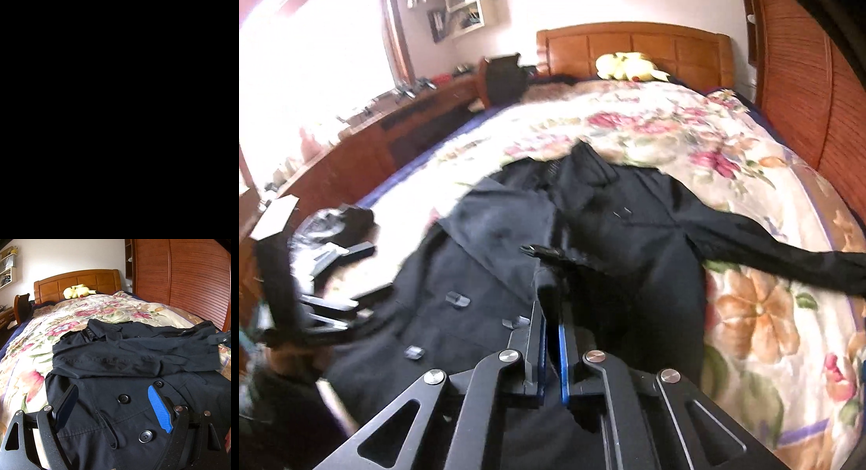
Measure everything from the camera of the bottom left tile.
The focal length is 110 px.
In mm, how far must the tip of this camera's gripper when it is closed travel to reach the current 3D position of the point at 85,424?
100

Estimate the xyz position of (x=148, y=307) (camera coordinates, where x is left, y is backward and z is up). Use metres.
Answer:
(-0.257, -0.788, 0.370)

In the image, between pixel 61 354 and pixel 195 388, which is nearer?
pixel 195 388

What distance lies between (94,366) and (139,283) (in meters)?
1.496

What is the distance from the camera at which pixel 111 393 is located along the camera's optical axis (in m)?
0.223

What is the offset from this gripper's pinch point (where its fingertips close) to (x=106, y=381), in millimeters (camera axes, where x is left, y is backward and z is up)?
(17, -124, -23)

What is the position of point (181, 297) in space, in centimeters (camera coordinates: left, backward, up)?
(-61.9, -79.0, 53.2)

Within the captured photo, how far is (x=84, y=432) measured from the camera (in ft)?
0.485

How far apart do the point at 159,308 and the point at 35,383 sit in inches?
33.76

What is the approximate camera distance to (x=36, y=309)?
3.558ft

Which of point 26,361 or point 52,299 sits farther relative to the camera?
point 52,299

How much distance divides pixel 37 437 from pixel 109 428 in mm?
154

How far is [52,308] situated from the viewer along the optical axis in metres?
1.088

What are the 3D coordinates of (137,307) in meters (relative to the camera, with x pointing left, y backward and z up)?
(-0.189, -0.853, 0.391)

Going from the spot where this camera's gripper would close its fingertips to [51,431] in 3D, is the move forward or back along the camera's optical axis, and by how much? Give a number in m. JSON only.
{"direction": "back", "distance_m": 0.083}

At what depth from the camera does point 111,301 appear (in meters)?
1.157

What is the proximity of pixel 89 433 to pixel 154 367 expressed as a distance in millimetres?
216

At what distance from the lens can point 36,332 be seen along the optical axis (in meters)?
0.568

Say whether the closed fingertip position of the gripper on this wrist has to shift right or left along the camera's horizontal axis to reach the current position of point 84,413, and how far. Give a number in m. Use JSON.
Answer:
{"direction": "left", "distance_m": 0.053}

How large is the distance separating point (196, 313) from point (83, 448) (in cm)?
107.2

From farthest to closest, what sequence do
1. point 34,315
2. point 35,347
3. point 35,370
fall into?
point 34,315
point 35,347
point 35,370

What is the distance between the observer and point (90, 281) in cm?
137.8

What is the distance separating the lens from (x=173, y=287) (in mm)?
832

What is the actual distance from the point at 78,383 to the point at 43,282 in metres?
1.747

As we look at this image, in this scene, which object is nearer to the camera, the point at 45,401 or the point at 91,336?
the point at 45,401

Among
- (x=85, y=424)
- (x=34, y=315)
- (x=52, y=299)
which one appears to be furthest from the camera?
(x=52, y=299)

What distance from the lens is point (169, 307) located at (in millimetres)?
720
